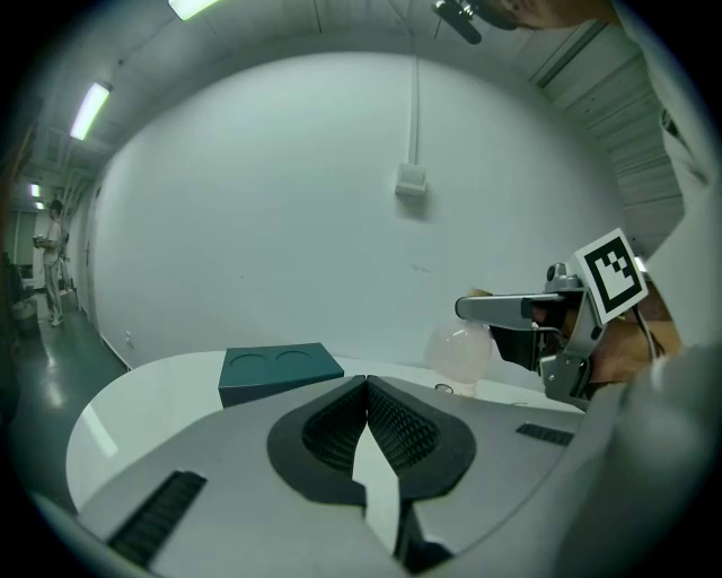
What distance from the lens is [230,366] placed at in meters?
0.27

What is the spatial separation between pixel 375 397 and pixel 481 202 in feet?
2.21

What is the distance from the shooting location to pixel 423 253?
50.6 centimetres

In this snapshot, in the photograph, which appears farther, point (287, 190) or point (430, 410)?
point (287, 190)

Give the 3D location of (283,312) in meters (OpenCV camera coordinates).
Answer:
(-0.264, 0.076, 0.536)

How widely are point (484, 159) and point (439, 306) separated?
58.9 centimetres

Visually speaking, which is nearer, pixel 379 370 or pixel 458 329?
pixel 458 329

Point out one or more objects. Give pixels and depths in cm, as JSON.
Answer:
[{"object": "bottle", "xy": [460, 352], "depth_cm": 16.6}]

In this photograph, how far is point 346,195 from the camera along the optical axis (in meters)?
0.50

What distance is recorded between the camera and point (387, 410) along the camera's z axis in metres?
0.08

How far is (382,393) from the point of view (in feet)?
0.28

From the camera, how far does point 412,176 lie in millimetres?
445

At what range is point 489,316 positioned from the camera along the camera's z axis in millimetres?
147

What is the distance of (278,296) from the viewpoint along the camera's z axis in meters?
0.53

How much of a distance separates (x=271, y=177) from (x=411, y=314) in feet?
2.23

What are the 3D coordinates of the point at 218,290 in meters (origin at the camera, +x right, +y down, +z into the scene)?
(-0.563, 0.005, 0.548)

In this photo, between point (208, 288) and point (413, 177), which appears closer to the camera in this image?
point (413, 177)

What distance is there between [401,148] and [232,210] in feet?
2.13
